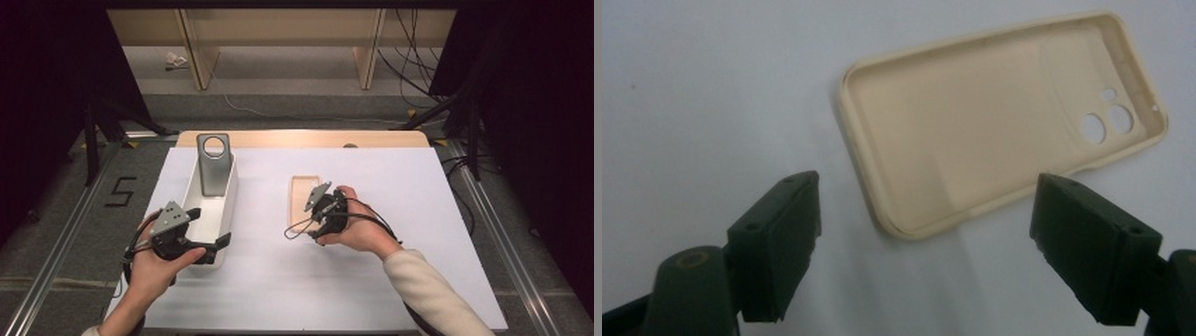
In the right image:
1. How wide does the hand have to open to take the beige phone case at [995, 126]?
Close to 0.088 metres.
2. So how far away from us is the beige phone case at [995, 126] in this picture?
0.156 metres or so.
